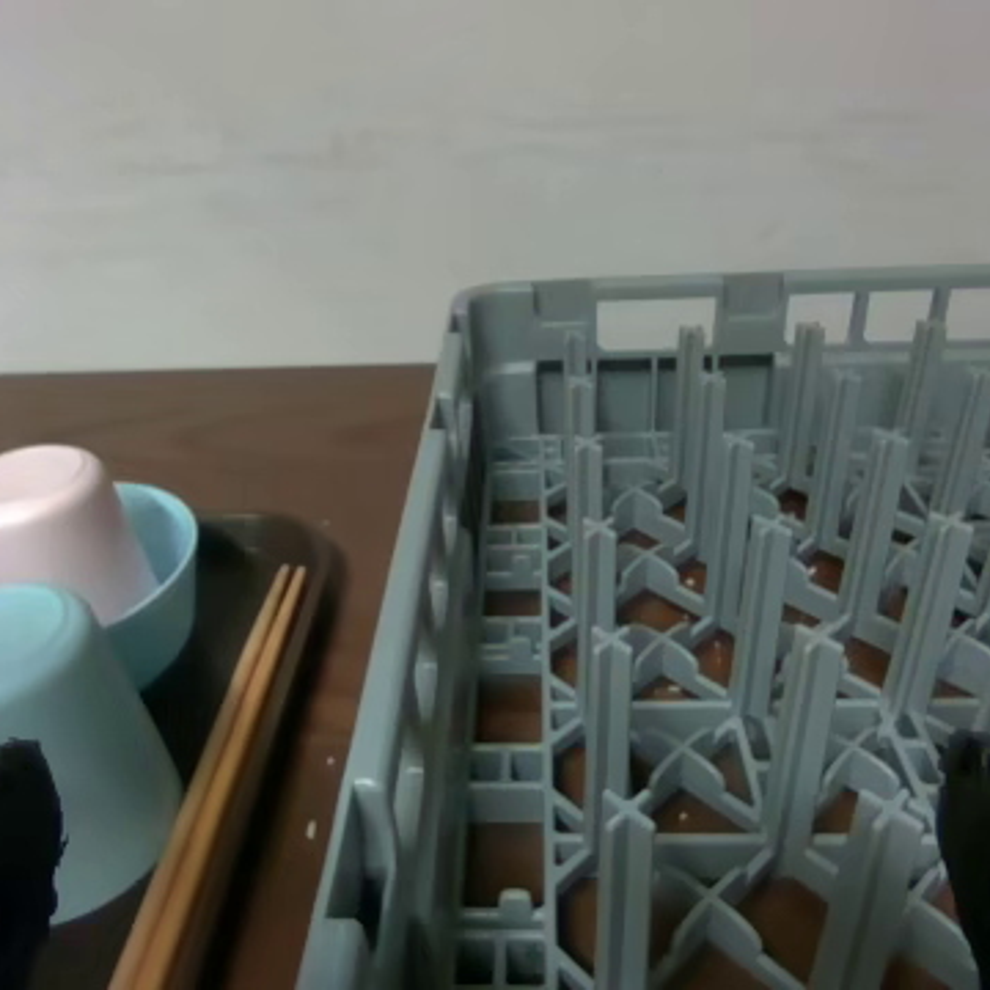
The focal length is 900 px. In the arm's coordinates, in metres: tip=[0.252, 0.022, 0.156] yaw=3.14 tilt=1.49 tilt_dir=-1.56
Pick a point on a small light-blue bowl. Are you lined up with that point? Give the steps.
Small light-blue bowl: at (158, 562)
Where the gripper would land if it went straight down: below the picture
Gap right in the picture ≈ -0.147 m
Gap up in the picture ≈ 0.245 m
Picture right, in the arm's axes = (cos(yaw), sin(yaw)) = (cos(3.14), sin(3.14)) = (-1.000, 0.002)
Picture up, in the arm's axes = (-sin(yaw), cos(yaw)) = (-0.002, -1.000)
Move = gap right × picture right + gap up × picture up = -0.147 × (-1.000, 0.002) + 0.245 × (-0.002, -1.000) = (0.147, -0.245) m
Target = tip + move = (0.252, 0.022) + (0.147, -0.245) = (0.399, -0.223) m
Length of the move = √(0.147² + (-0.245)²) = 0.286 m
Lined up (within 0.02 m)? 0.286 ≥ 0.02, so no
